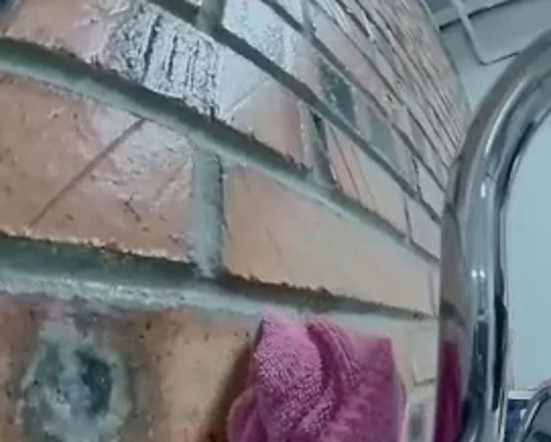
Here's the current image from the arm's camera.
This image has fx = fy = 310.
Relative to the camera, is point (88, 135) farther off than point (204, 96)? No.
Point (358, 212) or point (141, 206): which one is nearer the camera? Point (141, 206).
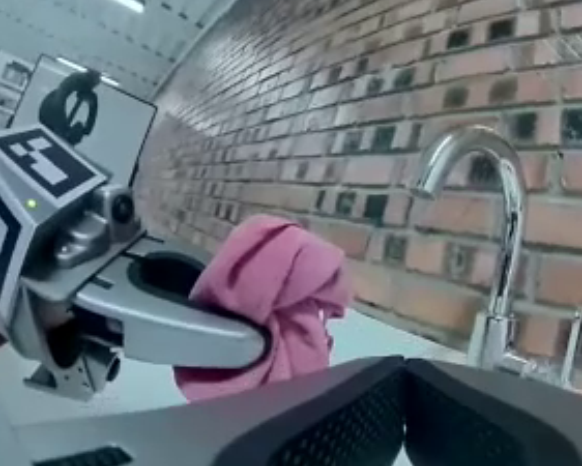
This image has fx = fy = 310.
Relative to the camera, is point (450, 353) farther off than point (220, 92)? No.
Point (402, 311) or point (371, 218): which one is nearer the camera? Point (402, 311).
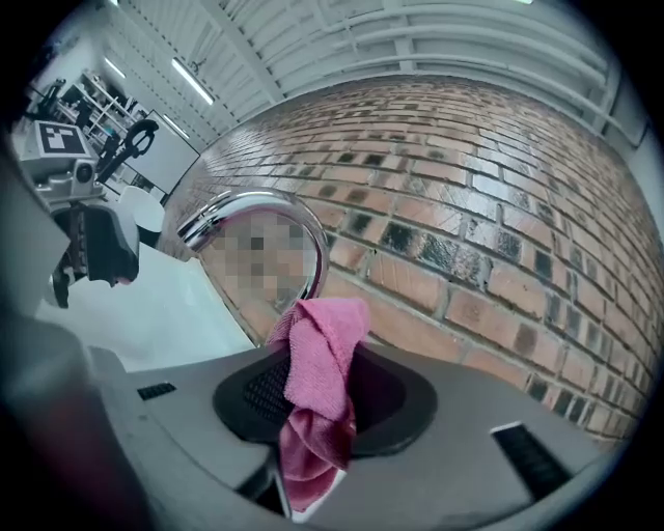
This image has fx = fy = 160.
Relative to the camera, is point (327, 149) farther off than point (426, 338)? Yes.
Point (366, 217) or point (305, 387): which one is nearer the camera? Point (305, 387).
